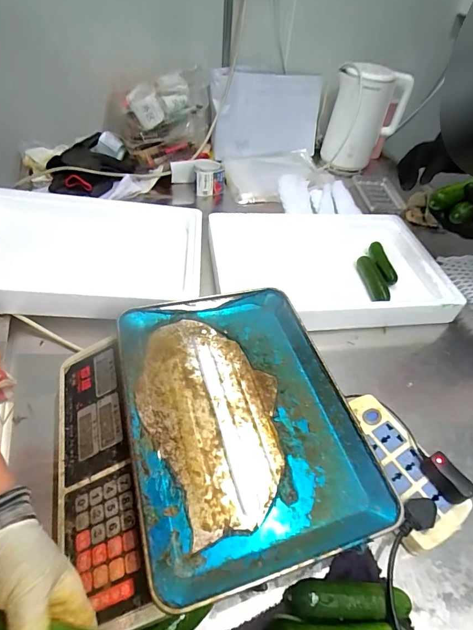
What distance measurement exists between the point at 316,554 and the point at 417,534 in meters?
0.163

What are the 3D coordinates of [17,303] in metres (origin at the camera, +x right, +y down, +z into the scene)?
(-0.330, -0.017, 0.533)

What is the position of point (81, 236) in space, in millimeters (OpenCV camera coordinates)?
(-333, -168, 760)

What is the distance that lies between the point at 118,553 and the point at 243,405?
0.185 meters

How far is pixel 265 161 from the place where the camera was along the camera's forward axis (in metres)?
0.978

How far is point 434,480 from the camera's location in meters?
0.420

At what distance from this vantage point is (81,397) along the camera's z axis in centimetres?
44.7

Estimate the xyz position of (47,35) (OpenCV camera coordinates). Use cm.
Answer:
(-42.2, -62.5, 79.8)

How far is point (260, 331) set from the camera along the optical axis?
476 millimetres

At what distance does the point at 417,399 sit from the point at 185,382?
369mm

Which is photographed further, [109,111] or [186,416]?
[109,111]

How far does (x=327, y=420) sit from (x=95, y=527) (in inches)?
10.47

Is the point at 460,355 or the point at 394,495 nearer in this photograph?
the point at 394,495

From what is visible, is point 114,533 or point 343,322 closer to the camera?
point 114,533

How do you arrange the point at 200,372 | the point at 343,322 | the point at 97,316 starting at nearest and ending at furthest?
the point at 200,372 → the point at 97,316 → the point at 343,322

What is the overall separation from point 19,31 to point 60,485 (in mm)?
964

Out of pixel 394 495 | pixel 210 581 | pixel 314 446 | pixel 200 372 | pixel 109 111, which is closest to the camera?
pixel 210 581

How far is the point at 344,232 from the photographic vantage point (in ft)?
2.538

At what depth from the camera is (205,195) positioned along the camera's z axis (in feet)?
2.948

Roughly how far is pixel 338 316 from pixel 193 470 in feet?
1.195

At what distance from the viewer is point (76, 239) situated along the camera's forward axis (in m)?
0.764

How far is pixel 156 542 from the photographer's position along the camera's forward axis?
0.981 feet

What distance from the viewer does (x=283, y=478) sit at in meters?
0.350
